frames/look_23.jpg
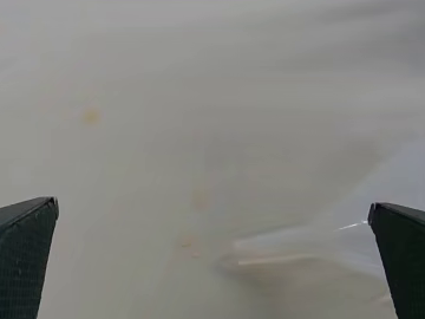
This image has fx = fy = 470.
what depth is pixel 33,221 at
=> approximately 84 mm
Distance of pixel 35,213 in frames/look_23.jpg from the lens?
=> approximately 86 mm
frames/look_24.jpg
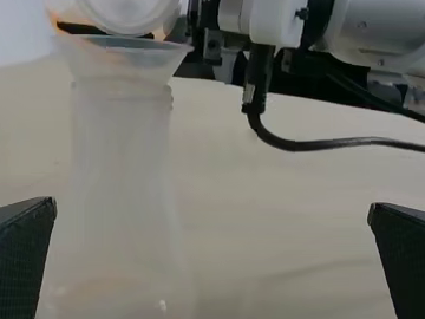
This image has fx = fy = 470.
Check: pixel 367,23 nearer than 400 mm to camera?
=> yep
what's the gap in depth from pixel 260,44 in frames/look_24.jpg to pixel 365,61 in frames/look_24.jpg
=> approximately 42 mm
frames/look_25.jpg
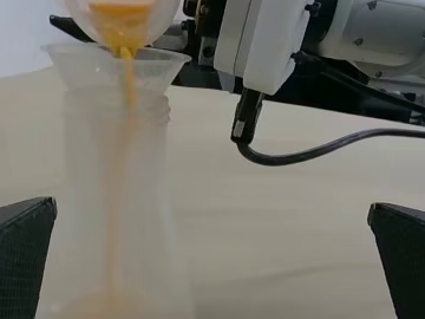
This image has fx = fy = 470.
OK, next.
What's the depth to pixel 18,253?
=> approximately 76 mm
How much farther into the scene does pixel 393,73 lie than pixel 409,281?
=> approximately 179 mm
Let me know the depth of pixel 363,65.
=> approximately 262 mm
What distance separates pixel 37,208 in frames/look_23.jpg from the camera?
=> approximately 87 mm
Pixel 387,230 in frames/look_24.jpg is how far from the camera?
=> approximately 98 mm
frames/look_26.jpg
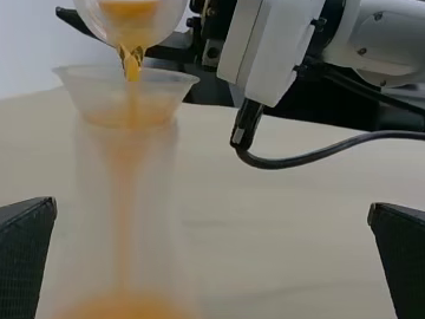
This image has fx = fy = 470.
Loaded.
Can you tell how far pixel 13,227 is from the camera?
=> approximately 75 mm
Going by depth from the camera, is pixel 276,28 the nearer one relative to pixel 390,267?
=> nope
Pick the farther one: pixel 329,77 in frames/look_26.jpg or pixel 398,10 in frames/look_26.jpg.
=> pixel 329,77 in frames/look_26.jpg
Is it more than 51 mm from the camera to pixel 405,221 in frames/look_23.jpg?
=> yep
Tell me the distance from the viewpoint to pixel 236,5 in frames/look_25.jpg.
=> approximately 188 mm
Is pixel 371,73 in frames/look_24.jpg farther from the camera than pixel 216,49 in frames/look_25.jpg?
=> yep
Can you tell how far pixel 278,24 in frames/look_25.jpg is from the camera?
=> approximately 187 mm
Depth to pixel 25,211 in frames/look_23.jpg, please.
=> approximately 83 mm
